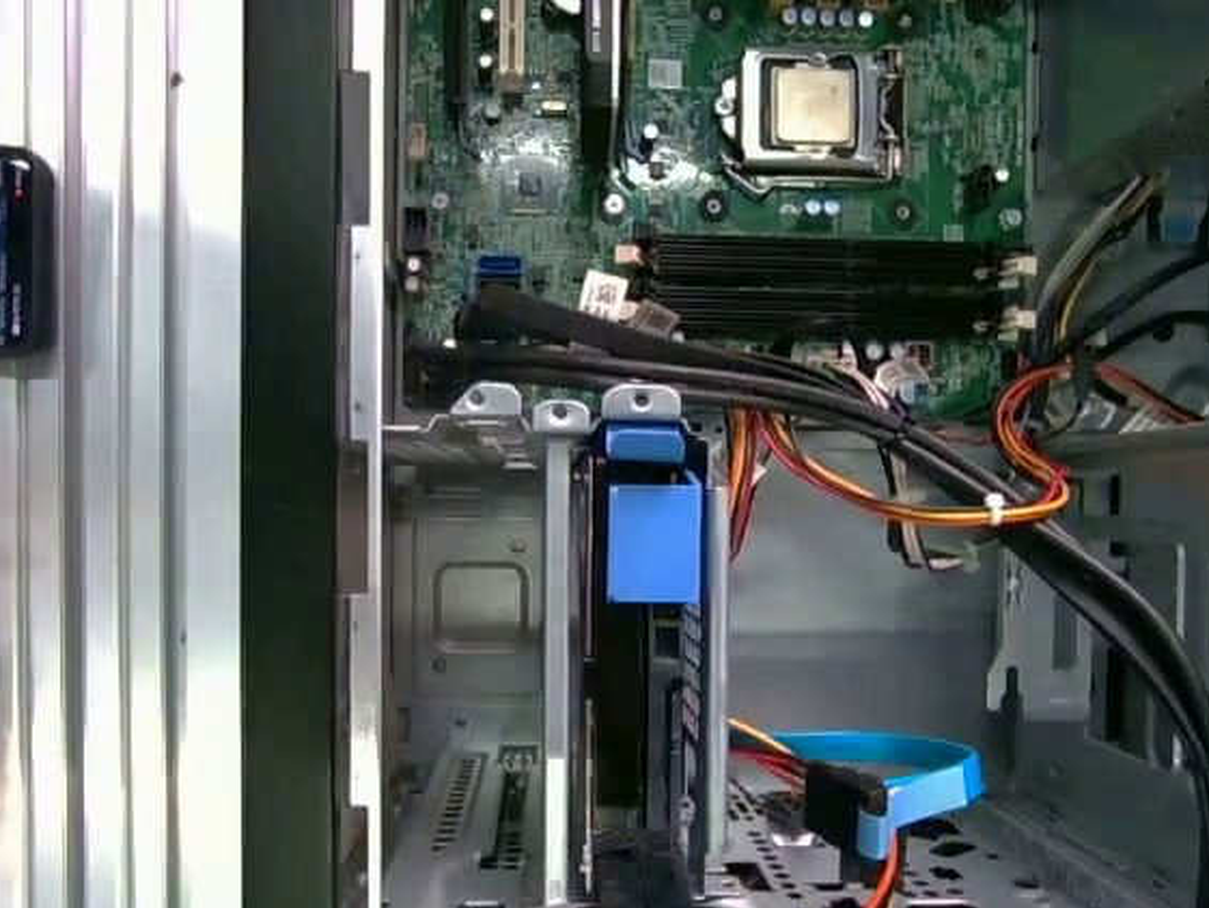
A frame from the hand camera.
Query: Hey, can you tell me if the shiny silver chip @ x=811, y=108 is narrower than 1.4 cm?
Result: No.
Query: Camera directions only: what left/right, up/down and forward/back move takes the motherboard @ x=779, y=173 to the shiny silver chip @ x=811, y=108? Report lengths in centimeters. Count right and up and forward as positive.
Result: [1.2, 2.4, -0.3]
